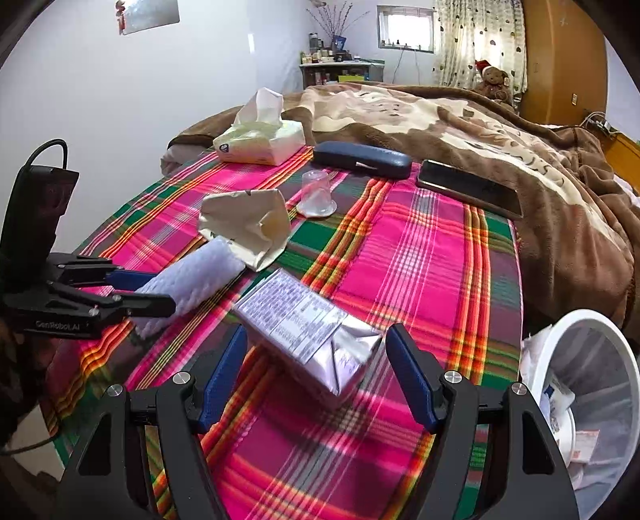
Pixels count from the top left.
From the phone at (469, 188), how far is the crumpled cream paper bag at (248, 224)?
28.0cm

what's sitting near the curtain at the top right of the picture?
a brown teddy bear

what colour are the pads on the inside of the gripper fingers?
dark blue

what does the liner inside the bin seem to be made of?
it looks like thin, see-through plastic.

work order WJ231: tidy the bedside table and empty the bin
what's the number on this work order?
the work order number is WJ231.

